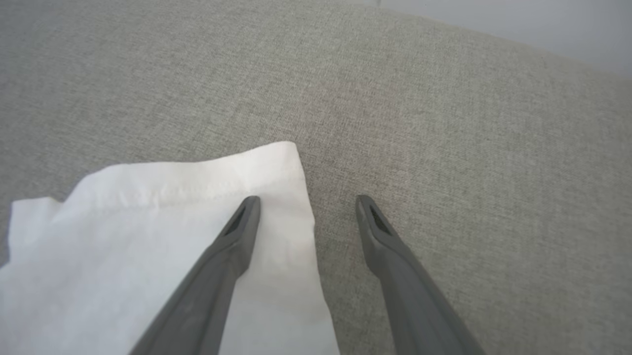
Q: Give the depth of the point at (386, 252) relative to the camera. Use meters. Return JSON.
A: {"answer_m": 0.079}
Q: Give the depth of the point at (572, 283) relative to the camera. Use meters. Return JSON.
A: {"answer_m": 0.088}
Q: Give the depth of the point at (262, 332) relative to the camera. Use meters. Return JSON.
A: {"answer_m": 0.081}
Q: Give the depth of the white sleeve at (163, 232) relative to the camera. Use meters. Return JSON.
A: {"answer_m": 0.092}
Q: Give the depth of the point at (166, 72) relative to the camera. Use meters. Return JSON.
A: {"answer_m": 0.122}
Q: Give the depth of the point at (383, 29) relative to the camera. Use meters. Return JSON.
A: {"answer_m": 0.140}
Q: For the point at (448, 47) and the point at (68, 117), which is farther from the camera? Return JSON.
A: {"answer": "point at (448, 47)"}
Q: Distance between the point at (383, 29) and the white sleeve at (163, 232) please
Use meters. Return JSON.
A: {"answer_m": 0.154}
